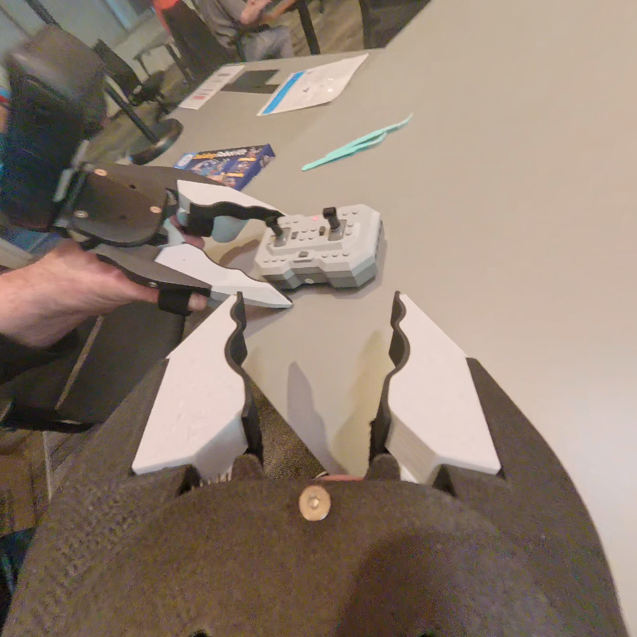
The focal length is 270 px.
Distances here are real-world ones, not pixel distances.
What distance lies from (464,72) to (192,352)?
1.299 ft

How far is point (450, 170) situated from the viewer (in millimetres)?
233

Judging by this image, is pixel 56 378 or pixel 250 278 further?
pixel 56 378

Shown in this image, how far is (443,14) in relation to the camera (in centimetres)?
36.8

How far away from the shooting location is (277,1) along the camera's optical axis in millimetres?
2289

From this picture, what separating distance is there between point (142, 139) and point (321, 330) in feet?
4.395

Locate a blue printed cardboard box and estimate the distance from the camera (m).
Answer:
(227, 165), 0.585 m

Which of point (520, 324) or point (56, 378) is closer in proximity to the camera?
point (520, 324)

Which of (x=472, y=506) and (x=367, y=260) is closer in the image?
(x=472, y=506)

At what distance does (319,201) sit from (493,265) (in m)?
0.179

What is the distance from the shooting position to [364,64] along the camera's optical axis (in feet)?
2.275

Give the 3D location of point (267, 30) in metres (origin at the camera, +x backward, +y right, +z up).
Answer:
(-2.257, -0.427, 2.433)

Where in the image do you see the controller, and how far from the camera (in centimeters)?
[320, 248], 19.9 centimeters

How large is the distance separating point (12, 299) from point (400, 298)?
28.9 cm

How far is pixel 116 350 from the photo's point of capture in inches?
39.53

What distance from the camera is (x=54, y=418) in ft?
2.926

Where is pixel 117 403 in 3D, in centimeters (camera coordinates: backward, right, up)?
(-86.9, -65.4, -27.7)

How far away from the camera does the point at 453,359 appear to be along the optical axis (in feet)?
0.289

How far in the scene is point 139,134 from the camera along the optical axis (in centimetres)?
413.5
